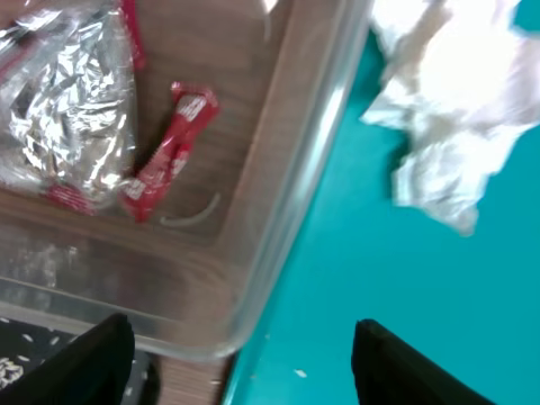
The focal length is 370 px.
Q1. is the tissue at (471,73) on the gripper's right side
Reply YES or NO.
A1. YES.

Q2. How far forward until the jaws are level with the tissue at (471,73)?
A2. Around 110 mm.

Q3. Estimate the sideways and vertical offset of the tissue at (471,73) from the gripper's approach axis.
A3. 107 mm right, 52 mm up.

